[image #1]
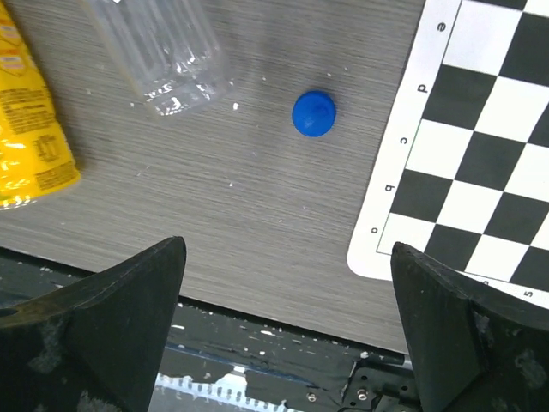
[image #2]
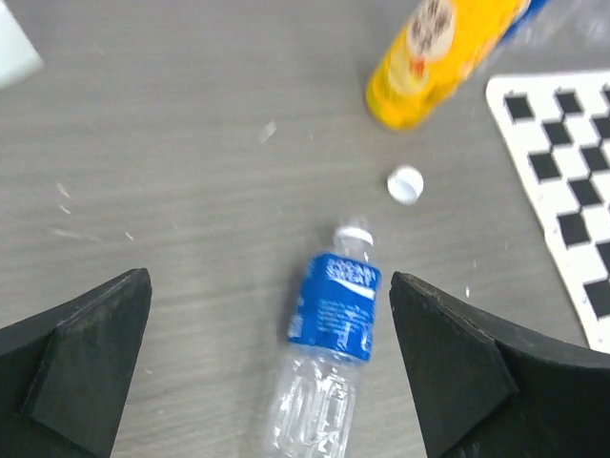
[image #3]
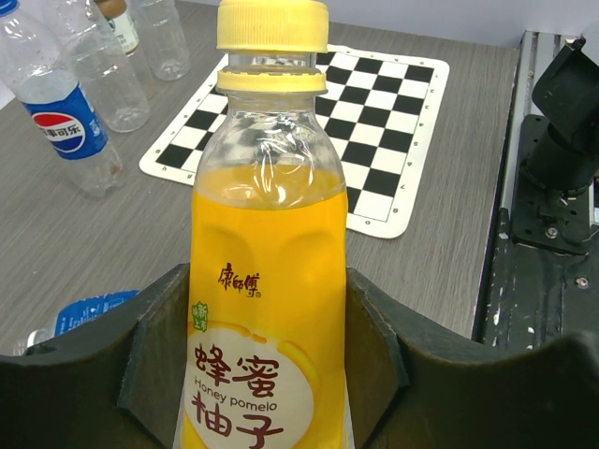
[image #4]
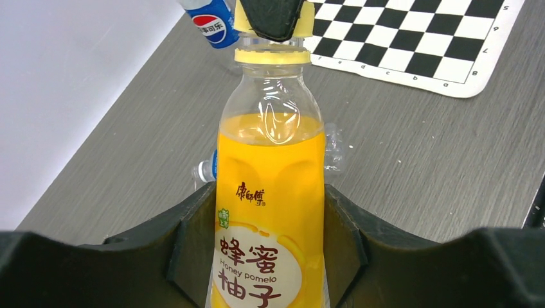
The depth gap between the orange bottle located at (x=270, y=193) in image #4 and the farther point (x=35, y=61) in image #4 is 38.8 cm.
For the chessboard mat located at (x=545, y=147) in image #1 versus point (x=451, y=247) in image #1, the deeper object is point (x=451, y=247) in image #1.
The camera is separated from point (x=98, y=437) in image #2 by 10.3 cm.
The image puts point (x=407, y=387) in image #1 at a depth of 35.0 cm.
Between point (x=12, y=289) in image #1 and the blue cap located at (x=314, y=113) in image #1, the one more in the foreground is the blue cap located at (x=314, y=113) in image #1.
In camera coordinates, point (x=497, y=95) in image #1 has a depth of 23.4 cm.
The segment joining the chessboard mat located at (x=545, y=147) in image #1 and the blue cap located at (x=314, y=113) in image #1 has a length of 16.0 cm.
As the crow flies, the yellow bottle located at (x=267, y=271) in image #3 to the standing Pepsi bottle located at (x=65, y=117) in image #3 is 37.4 cm.
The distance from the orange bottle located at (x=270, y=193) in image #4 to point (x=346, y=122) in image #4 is 29.9 cm.
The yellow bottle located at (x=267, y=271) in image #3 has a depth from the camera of 11.0 cm.
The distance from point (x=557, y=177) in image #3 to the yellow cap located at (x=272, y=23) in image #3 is 43.8 cm.
